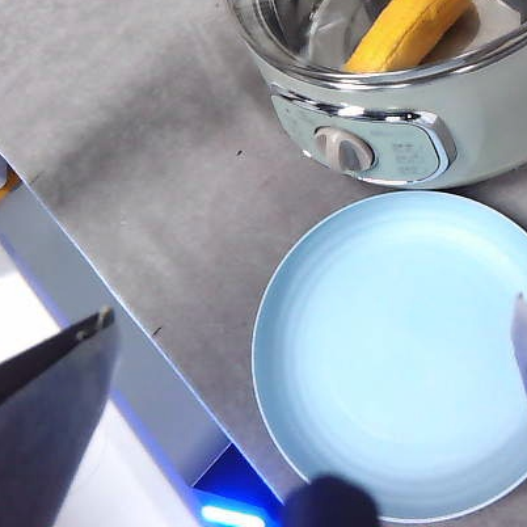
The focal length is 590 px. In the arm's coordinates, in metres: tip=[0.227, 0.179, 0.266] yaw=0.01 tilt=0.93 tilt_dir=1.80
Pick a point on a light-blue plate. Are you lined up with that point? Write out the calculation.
Light-blue plate: at (390, 383)
Going straight down, the gripper lands at: (435, 464)
Offset right in the image ≈ -0.024 m
Offset up in the image ≈ 0.046 m
Image right, in the arm's axes = (cos(yaw), sin(yaw)) = (cos(0.01), sin(0.01)) = (1.000, 0.010)
Image up, in the arm's axes = (-sin(yaw), cos(yaw)) = (-0.010, 1.000)
Move = offset right * image right + offset up * image up = -0.024 * (1.000, 0.010) + 0.046 * (-0.010, 1.000) = (-0.024, 0.046) m
New position = tip + move = (0.227, 0.179) + (-0.024, 0.046) = (0.203, 0.225) m
Distance to move = sqrt((-0.024)^2 + 0.046^2) = 0.052 m
Lined up (within 0.02 m)? 0.052 >= 0.02, so no
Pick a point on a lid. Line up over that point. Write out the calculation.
Lid: at (304, 1)
Going straight down, the gripper lands at: (435, 464)
Offset right in the image ≈ -0.060 m
Offset up in the image ≈ 0.309 m
Image right, in the arm's axes = (cos(yaw), sin(yaw)) = (cos(0.01), sin(0.01)) = (1.000, 0.010)
Image up, in the arm's axes = (-sin(yaw), cos(yaw)) = (-0.010, 1.000)
Move = offset right * image right + offset up * image up = -0.060 * (1.000, 0.010) + 0.309 * (-0.010, 1.000) = (-0.063, 0.308) m
New position = tip + move = (0.227, 0.179) + (-0.063, 0.308) = (0.164, 0.487) m
Distance to move = sqrt((-0.063)^2 + 0.308^2) = 0.314 m
Lined up before the move (within 0.02 m)? 0.314 >= 0.02, so no
